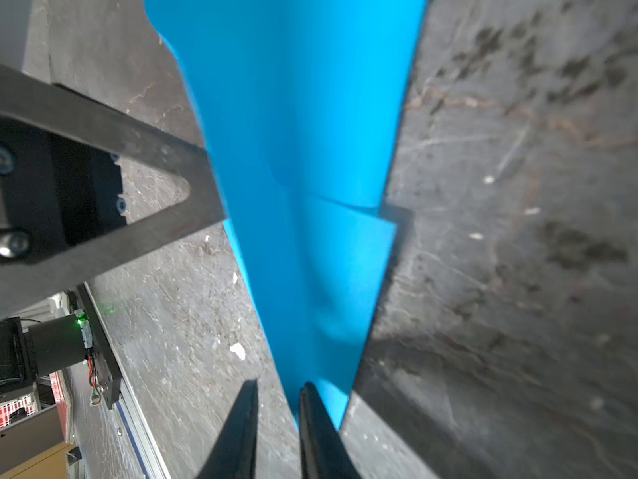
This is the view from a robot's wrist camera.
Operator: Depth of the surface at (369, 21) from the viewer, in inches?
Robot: Around 3.0 inches
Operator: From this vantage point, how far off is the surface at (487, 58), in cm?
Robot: Around 7.0 centimeters
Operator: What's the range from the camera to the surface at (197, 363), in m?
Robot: Around 0.172 meters
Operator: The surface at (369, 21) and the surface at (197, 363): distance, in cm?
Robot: Around 19.1 centimeters
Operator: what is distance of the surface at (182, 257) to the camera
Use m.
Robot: Around 0.167 meters
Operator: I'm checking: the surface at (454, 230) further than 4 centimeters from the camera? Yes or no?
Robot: Yes
